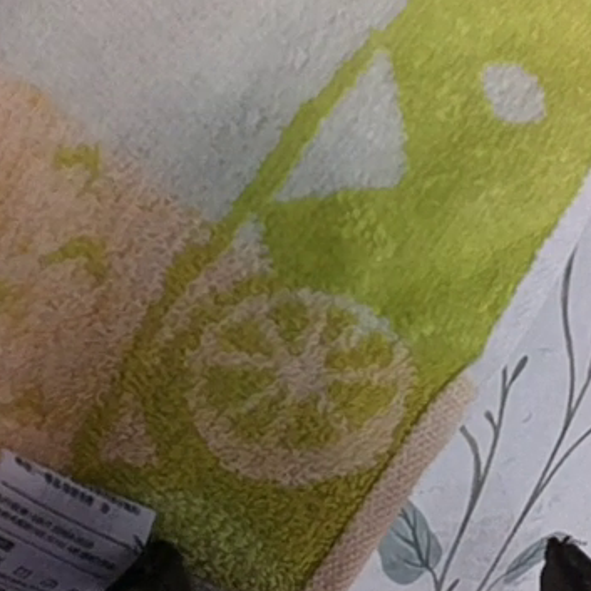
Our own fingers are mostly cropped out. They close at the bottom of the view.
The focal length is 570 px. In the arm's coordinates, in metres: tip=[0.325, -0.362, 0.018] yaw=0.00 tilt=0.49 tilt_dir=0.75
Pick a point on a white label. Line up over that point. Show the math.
White label: pixel (41, 541)
Where the gripper would land: (355, 563)
Error right in the picture ≈ -0.056 m
Error up in the picture ≈ 0.011 m
Picture right, in the arm's axes = (cos(yaw), sin(yaw)) = (cos(0.00), sin(0.00)) = (1.000, 0.000)
Picture up, in the arm's axes = (-sin(yaw), cos(yaw)) = (0.000, 1.000)
Move = error right * picture right + error up * picture up = -0.056 * (1.000, 0.000) + 0.011 * (0.000, 1.000) = (-0.056, 0.011) m
New position = tip + move = (0.325, -0.362) + (-0.056, 0.011) = (0.269, -0.351) m
Length of the move = sqrt((-0.056)^2 + 0.011^2) = 0.057 m
Lined up before the move (within 0.02 m)? 0.057 >= 0.02, so no
